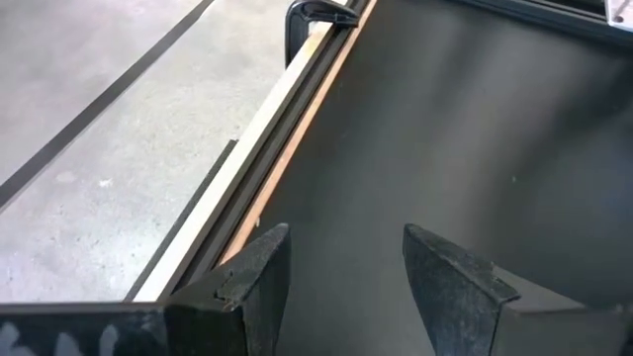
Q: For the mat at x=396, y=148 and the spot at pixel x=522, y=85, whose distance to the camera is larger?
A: the spot at pixel x=522, y=85
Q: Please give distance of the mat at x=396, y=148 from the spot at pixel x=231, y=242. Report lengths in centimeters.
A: approx. 16.7 cm
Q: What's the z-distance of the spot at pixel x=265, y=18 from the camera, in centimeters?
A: approx. 164.2 cm
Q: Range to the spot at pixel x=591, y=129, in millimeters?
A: approx. 320 mm
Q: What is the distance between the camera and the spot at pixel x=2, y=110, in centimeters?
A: approx. 130.8 cm
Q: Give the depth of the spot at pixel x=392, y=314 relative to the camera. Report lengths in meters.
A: approx. 0.229 m
